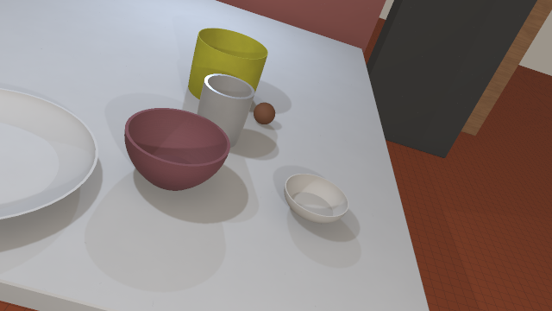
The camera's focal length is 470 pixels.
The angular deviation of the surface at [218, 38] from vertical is 0°.
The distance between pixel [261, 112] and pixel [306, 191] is 7.7 in.
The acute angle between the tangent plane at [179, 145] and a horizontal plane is 54°.
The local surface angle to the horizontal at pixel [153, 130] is 65°.
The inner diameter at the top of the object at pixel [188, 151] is 5.1 in.
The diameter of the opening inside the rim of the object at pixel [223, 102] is 2.8 in.
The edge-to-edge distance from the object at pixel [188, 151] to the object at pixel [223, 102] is 1.3 in.
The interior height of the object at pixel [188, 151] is 2.3 in.
